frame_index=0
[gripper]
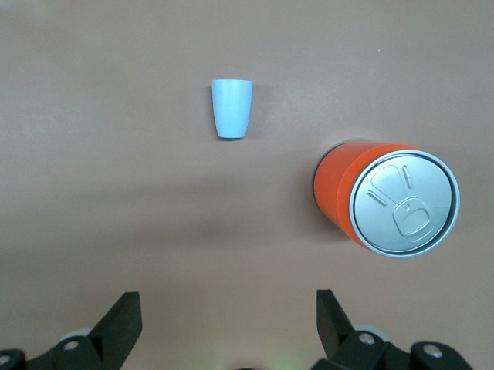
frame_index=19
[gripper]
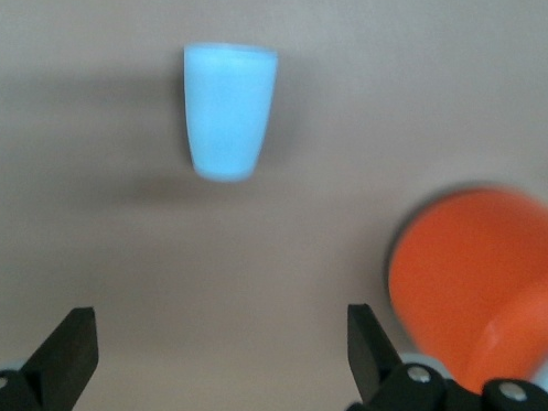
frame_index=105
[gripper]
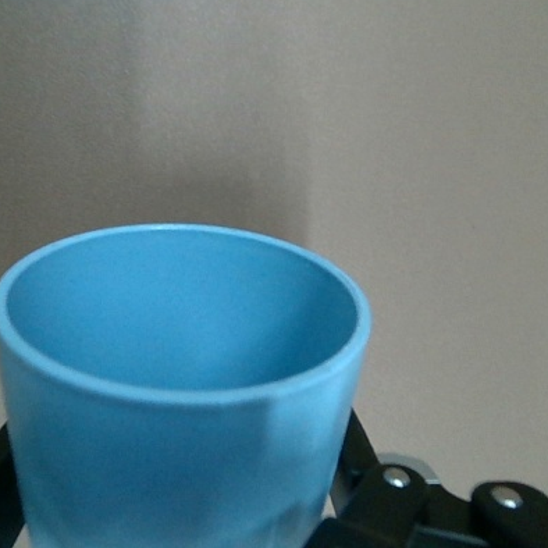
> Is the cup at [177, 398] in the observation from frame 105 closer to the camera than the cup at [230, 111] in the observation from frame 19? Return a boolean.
True
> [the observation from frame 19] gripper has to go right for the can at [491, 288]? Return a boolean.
True
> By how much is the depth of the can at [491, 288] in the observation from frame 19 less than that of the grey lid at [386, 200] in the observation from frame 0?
5.7 inches.
